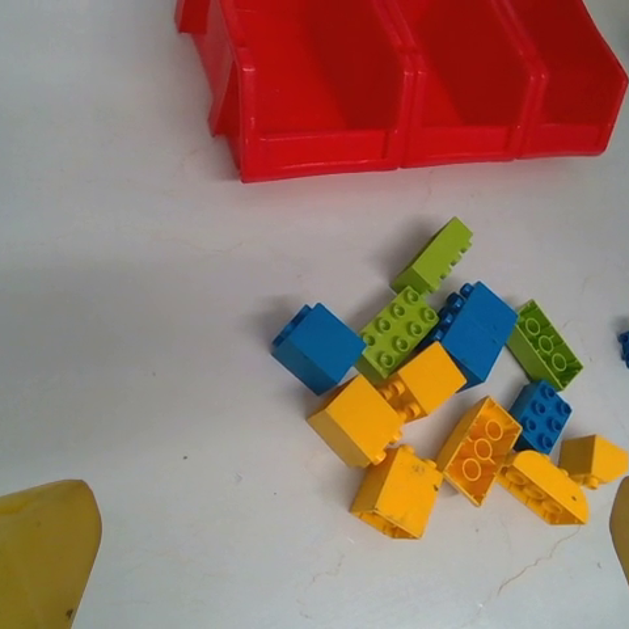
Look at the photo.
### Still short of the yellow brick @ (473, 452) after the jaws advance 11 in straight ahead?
no

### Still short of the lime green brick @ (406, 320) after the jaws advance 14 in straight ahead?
no

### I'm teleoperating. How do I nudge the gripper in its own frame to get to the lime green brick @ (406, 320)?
The gripper should go 36 mm to the right, 76 mm down and 229 mm forward.

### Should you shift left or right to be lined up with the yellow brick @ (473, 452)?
Looks like right.

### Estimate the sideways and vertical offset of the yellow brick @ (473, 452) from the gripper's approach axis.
In the gripper frame, pointing the fingers straight at the yellow brick @ (473, 452) calls for a shift of 76 mm to the right and 141 mm down.

